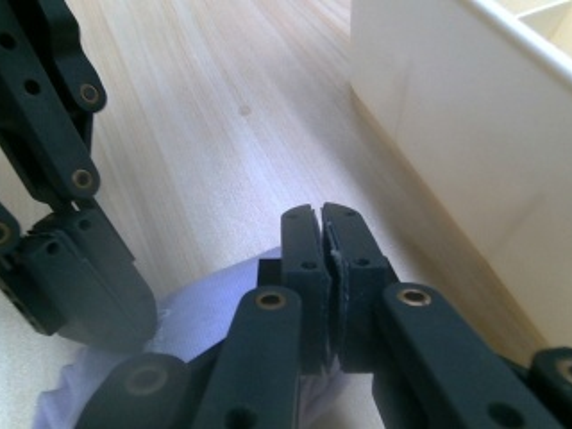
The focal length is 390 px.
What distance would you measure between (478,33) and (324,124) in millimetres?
87

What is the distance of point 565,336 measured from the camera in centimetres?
10.9

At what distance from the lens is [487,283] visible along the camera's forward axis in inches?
5.21

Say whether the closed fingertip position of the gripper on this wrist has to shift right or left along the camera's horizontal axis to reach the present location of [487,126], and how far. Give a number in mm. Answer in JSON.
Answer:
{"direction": "right", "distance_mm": 45}

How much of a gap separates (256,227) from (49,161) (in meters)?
0.076

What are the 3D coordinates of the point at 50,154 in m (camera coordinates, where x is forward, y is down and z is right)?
(0.090, -0.014, -0.055)

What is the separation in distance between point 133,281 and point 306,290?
0.196 feet

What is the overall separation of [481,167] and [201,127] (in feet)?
0.390

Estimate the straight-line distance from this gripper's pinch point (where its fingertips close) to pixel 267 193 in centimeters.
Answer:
5.0

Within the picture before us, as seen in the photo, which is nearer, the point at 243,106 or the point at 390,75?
the point at 390,75

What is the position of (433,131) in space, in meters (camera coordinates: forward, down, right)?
(0.128, -0.027, 0.049)

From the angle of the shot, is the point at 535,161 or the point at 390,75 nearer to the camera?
the point at 535,161

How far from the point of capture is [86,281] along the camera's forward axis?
0.097 m

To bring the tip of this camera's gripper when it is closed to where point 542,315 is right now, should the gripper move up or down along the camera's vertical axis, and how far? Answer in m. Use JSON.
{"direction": "down", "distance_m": 0.024}

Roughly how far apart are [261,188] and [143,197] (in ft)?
0.161

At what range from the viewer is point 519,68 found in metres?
0.085

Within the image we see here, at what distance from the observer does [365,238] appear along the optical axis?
0.077 metres

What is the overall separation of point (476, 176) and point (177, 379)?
10.3cm

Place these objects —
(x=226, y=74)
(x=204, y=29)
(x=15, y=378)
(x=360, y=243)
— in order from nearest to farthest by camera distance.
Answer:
(x=360, y=243) < (x=15, y=378) < (x=226, y=74) < (x=204, y=29)

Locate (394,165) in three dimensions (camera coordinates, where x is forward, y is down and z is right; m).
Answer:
(0.160, -0.020, 0.044)

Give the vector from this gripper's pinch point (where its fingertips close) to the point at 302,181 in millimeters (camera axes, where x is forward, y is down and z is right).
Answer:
(47, -20, -1)

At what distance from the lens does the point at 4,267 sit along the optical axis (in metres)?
0.089

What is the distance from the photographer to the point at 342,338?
0.238 feet

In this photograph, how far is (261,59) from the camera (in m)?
0.200

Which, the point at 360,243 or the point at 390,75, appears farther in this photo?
the point at 390,75

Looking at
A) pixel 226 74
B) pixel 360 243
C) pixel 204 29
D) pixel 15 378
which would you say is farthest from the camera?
pixel 204 29

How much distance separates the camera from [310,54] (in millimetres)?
200
